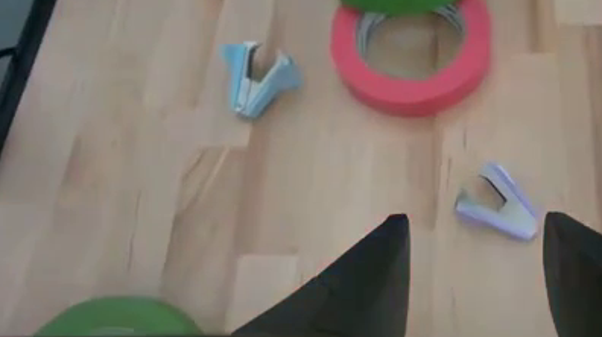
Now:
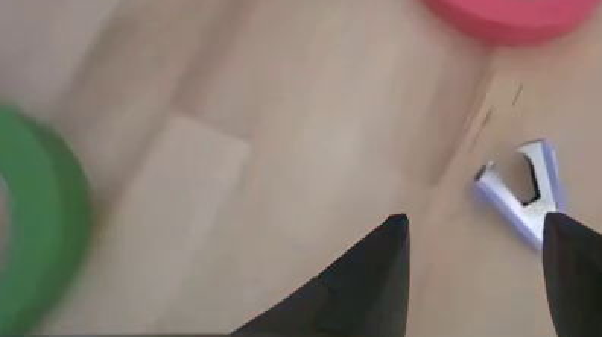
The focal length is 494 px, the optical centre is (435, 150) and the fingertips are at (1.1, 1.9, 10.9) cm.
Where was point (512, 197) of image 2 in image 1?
[486, 209]
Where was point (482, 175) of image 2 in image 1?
[458, 202]
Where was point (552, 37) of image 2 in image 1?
[470, 90]
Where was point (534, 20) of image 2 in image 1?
[449, 86]
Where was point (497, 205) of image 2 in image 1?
[480, 219]
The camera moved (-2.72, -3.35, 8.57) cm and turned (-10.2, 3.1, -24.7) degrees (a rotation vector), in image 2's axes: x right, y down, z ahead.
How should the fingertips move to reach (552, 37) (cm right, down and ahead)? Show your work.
Match in image 1: (470, 90)
Lens distortion: small
Corrected for the turn = (470, 90) rotated by (10.2, -3.1, 24.7) degrees = (486, 16)
Disparity in x = 486 - 552 = -66 px
Pixels from centre = 486 - 435 = 51 px
Depth = (focal length * move right - pixels from centre * move ahead) / disparity = (494 * (-2.72) - 51 * 8.57) / (-66) = (-1343.68 - 437.07) / (-66) = -1780.75 / (-66) = 27.0 cm
Right of the camera: about 6.5 cm
Down from the camera: about -6.3 cm
Offset = (right, down, depth) - fingertips = (6.5, -6.3, 27.0) - (1.1, 1.9, 10.9) = (5.4, -8.2, 16.1) cm
Is that point where the fingertips would close? no
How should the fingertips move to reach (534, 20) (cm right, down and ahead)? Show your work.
Match in image 1: (449, 86)
Lens distortion: small
Corrected for the turn = (449, 86) rotated by (10.2, -3.1, 24.7) degrees = (469, 3)
Disparity in x = 469 - 534 = -65 px
Pixels from centre = 469 - 435 = 34 px
Depth = (focal length * move right - pixels from centre * move ahead) / disparity = (494 * (-2.72) - 34 * 8.57) / (-65) = (-1343.68 - 291.38) / (-65) = -1635.06 / (-65) = 25.2 cm
Right of the camera = (x - centre x) * depth / focal length = (534 - 435) * 25.2 / 494 = 5.1 cm
Down from the camera = (y - centre y) * depth / focal length = (20 - 150) * 25.2 / 494 = -6.6 cm
Offset = (right, down, depth) - fingertips = (5.1, -6.6, 25.2) - (1.1, 1.9, 10.9) = (4.0, -8.5, 14.3) cm
Is that point where the fingertips would close? no
